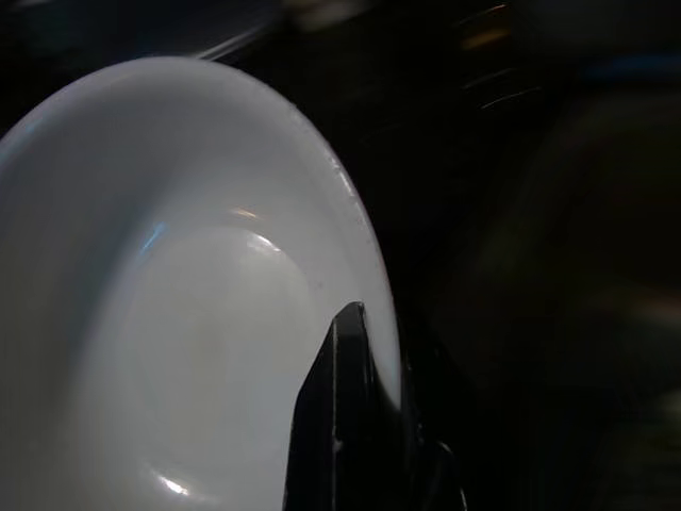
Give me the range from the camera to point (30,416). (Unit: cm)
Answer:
13.2 centimeters
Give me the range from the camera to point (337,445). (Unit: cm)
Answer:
6.3 centimeters
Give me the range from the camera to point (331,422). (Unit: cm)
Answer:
6.7 centimeters
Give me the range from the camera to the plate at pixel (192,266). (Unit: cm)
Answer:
13.4 centimeters
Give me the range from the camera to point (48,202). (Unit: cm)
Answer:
13.1 centimeters
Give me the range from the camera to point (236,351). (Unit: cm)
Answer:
12.5 centimeters
